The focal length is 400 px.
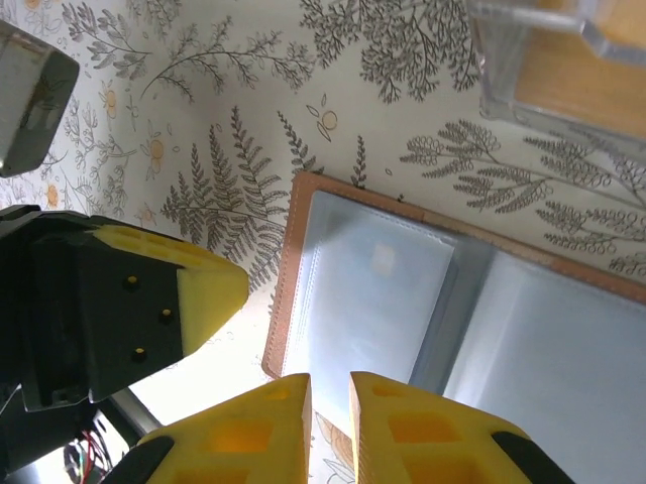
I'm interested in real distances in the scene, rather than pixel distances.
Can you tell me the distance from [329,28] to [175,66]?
0.335ft

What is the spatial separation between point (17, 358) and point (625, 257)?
0.189 metres

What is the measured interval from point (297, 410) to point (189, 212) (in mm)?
177

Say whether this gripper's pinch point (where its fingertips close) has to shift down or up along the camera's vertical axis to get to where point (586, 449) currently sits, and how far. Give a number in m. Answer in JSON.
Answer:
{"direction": "down", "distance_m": 0.027}

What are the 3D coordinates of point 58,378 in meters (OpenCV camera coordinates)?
(-0.096, 0.049, 0.140)

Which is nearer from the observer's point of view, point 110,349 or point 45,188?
point 110,349

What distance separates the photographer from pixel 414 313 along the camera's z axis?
5.57 inches

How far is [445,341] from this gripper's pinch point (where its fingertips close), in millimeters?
59

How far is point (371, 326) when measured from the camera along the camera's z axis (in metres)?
0.156

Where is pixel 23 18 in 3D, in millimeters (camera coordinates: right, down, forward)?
(-240, -177, 310)

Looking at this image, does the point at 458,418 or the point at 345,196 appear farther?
the point at 345,196

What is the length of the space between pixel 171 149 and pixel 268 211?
0.082 meters

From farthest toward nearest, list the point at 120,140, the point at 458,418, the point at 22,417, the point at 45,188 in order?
1. the point at 45,188
2. the point at 22,417
3. the point at 120,140
4. the point at 458,418

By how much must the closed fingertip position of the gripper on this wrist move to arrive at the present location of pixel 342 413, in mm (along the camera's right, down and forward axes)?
(6, 43, 86)

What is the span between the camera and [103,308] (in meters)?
0.134

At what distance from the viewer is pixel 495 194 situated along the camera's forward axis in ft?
0.417

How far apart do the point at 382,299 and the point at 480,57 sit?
8.9cm

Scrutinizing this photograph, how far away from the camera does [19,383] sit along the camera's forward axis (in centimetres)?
13.4

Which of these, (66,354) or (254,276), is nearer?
(66,354)

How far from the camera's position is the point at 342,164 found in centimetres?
15.9

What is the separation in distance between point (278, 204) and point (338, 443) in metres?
0.117

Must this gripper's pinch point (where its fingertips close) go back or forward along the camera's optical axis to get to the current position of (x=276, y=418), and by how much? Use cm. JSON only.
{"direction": "back", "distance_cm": 2.4}

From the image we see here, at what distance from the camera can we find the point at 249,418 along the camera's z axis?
0.231 feet

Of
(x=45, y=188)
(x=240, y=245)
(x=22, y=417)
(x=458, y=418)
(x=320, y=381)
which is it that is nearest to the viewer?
(x=458, y=418)

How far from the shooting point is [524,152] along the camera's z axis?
0.394ft

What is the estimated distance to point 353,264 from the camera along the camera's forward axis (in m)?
0.159

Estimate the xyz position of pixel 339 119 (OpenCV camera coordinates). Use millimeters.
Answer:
(5, -49, 157)
